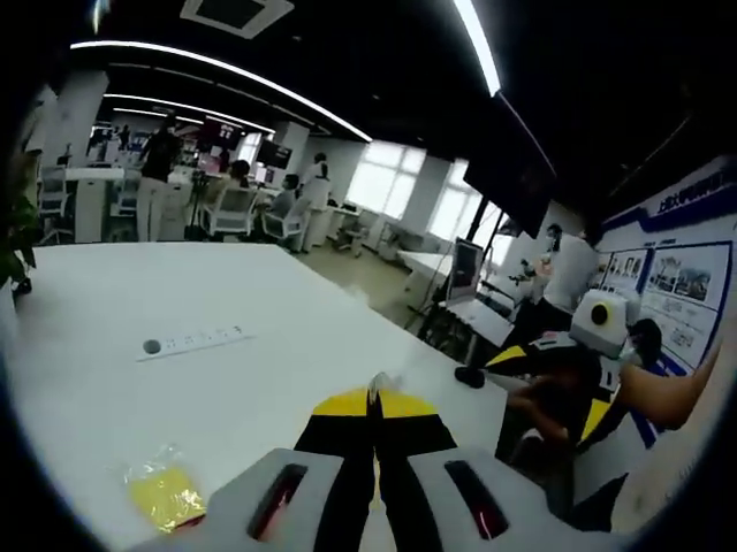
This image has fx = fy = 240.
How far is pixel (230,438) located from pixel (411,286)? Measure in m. 3.34 m
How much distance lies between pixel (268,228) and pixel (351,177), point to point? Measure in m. 3.57 m
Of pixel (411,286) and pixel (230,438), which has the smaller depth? pixel (230,438)
